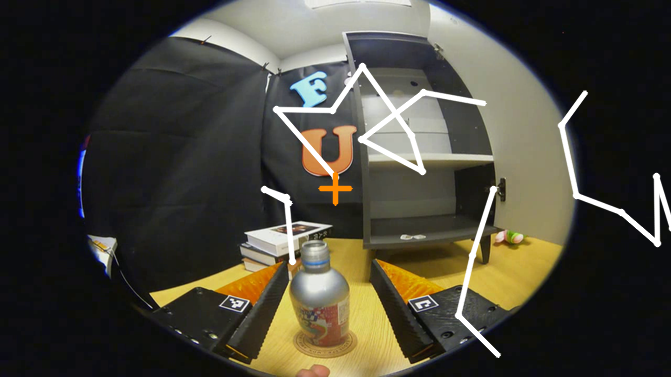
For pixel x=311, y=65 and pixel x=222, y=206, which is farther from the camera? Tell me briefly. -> Pixel x=311, y=65 is farther.
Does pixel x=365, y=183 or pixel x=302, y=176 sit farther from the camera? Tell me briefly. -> Pixel x=302, y=176, by depth.
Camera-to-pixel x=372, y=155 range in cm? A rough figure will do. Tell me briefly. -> The depth is 33cm.
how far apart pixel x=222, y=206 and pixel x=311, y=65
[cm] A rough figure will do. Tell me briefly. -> Roughly 117cm.
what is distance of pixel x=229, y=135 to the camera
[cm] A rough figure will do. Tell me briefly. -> I'd say 69cm.
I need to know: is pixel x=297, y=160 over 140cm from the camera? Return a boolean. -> false
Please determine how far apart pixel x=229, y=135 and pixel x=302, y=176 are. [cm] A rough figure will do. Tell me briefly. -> 46cm
